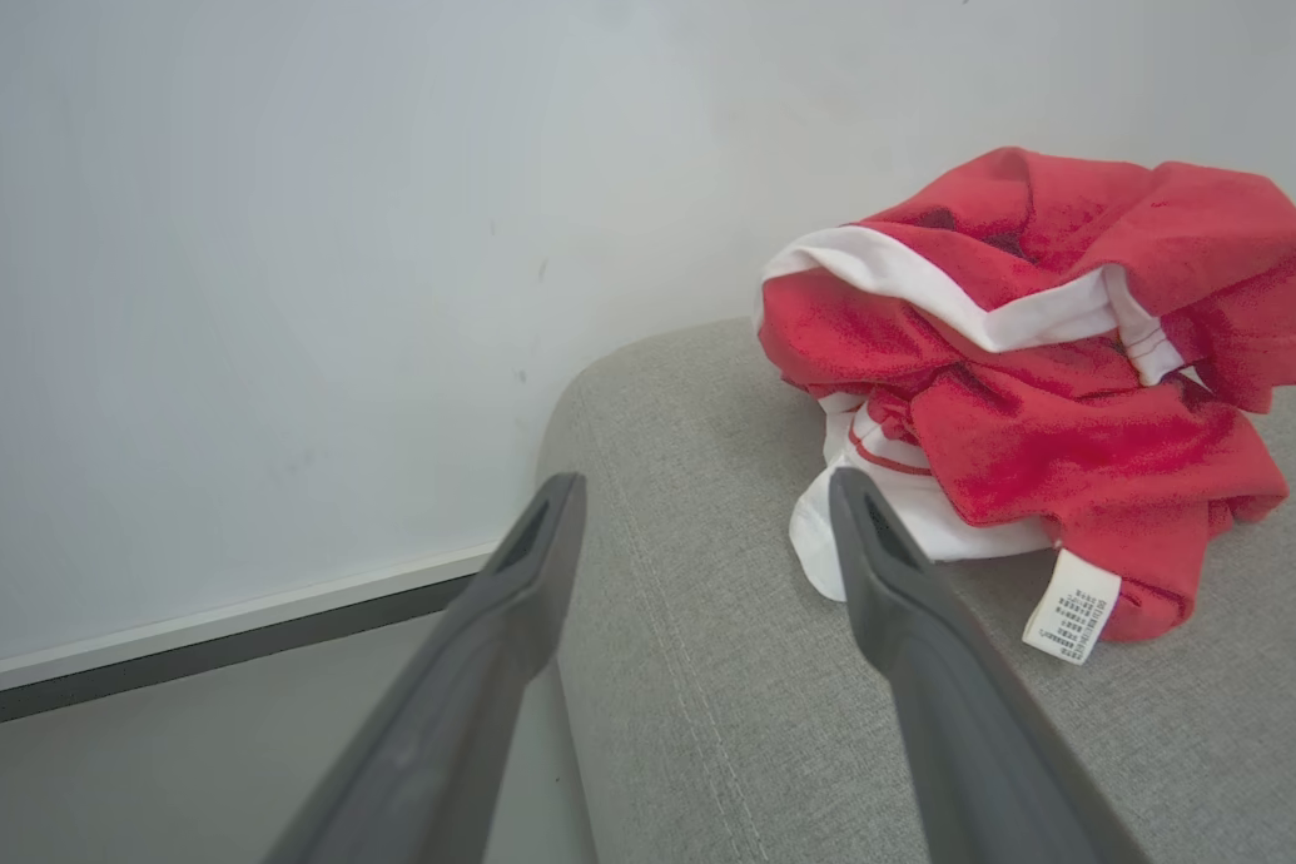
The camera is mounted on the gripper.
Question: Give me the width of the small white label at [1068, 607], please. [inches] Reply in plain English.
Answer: Width-wise, the small white label at [1068, 607] comes in at 0.7 in.

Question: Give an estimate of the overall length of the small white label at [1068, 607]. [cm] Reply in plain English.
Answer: In the real world, the longest dimension of the small white label at [1068, 607] is about 2.7 cm.

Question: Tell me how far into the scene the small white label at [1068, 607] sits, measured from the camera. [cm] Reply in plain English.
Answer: The z-distance from the camera to the small white label at [1068, 607] is 17.0 cm.

